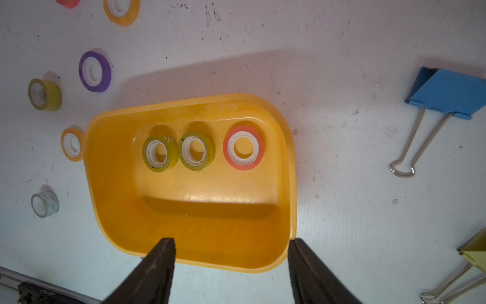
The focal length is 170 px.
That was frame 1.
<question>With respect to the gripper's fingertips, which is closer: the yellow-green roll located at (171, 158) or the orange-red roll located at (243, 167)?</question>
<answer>The orange-red roll.</answer>
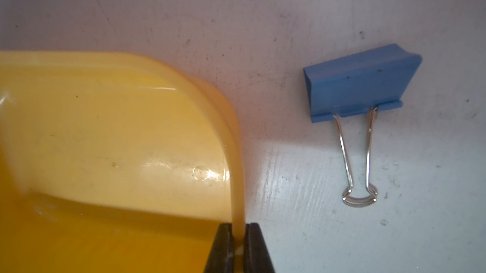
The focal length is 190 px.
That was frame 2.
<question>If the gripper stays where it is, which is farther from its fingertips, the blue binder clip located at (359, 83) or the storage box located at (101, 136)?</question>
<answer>The storage box.</answer>
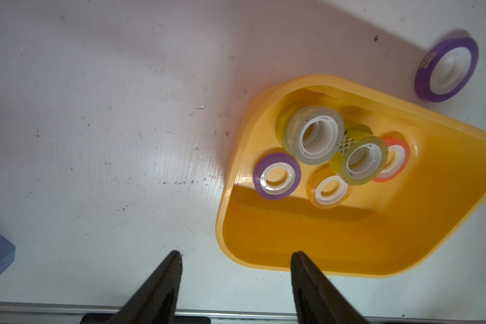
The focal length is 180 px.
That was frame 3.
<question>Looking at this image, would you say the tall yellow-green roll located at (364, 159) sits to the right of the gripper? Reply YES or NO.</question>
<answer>YES.</answer>
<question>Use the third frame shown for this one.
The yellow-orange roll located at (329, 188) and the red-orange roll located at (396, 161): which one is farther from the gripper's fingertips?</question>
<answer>The red-orange roll.</answer>
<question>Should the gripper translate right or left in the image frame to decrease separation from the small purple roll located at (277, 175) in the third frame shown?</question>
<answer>Right.</answer>
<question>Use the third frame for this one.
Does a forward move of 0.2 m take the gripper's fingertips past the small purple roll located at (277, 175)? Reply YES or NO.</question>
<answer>YES.</answer>
